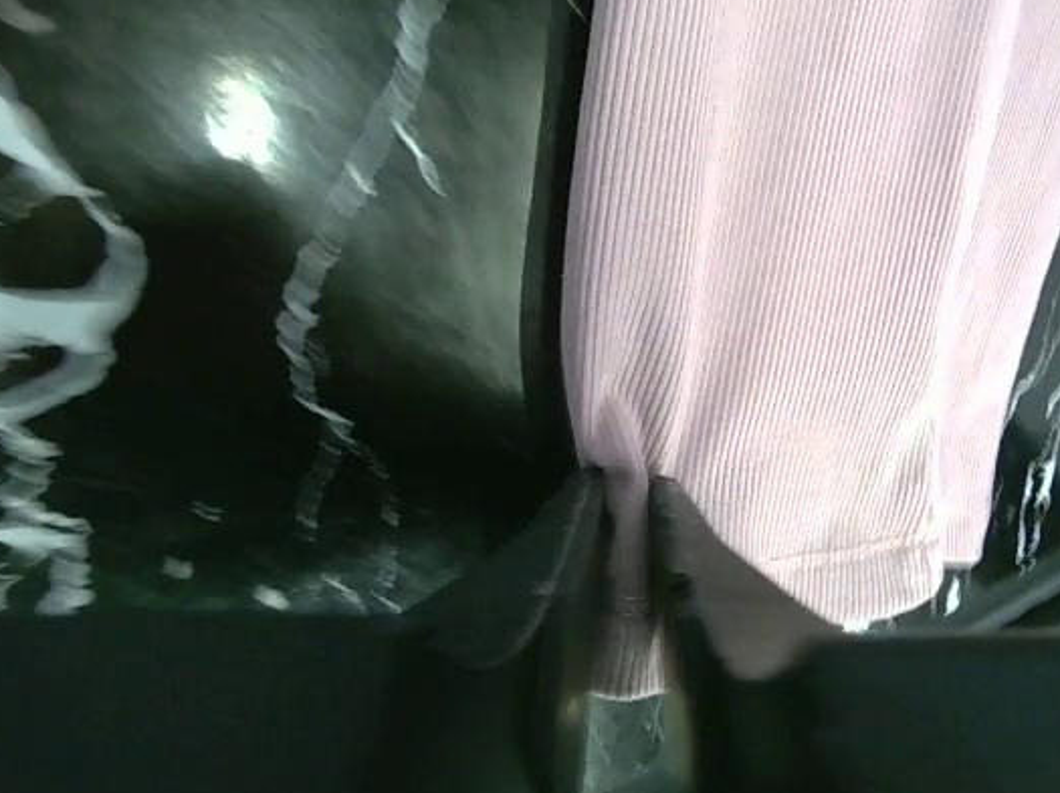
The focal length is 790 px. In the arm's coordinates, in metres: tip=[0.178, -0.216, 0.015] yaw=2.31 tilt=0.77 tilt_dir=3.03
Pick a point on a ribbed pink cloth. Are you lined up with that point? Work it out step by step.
Ribbed pink cloth: pixel (844, 95)
Going straight down, the gripper lands at: (624, 496)
Offset right in the image: about 0.052 m
Offset up in the image: about 0.072 m
Image right, in the arm's axes = (cos(yaw), sin(yaw)) = (cos(2.31), sin(2.31)) = (-0.674, 0.739)
Image up, in the arm's axes = (-sin(yaw), cos(yaw)) = (-0.739, -0.674)
Move = offset right * image right + offset up * image up = 0.052 * (-0.674, 0.739) + 0.072 * (-0.739, -0.674) = (-0.088, -0.010) m
Goal = tip + move = (0.178, -0.216) + (-0.088, -0.010) = (0.090, -0.226) m
Length of the move = sqrt((-0.088)^2 + (-0.010)^2) = 0.089 m
Lined up (within 0.02 m)? 0.089 >= 0.02, so no
